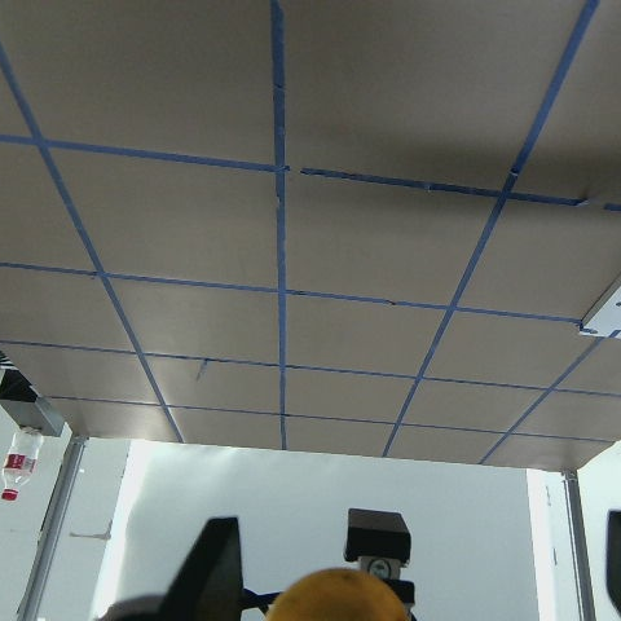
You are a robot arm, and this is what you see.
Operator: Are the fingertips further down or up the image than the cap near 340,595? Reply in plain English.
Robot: The fingertips are further up in the image.
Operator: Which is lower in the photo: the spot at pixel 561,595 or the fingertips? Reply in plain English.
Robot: In the photo, the spot at pixel 561,595 appears lower than the fingertips.
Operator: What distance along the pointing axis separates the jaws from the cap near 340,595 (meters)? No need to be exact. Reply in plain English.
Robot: To be level with the cap near 340,595, the gripper must still advance 0.07 meters.
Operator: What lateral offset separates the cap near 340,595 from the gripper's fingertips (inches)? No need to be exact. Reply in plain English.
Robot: The left-right offset of the cap near 340,595 with respect to the end effector is 1 inch to the left.
